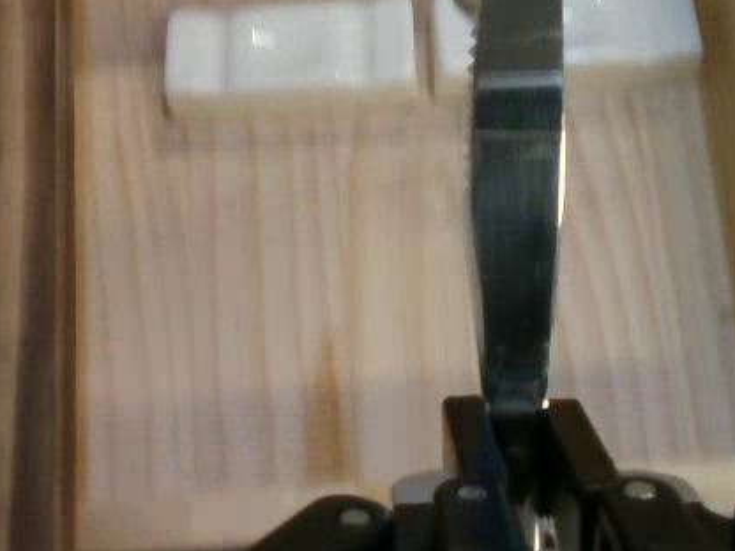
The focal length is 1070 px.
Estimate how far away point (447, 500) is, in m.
0.137
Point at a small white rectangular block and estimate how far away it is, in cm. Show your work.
Pixel: (295, 55)
Edge pixels: (166, 64), (413, 46)
Span in pixels = √((413 - 166)² + (64 - 46)²) = 248 px
True span ≈ 10.2 cm
Depth = focal length × true span / span in pixels = 1070 × 10.2 / 248 = 44.0 cm
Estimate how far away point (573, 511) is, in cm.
15.1
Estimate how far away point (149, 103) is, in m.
0.459
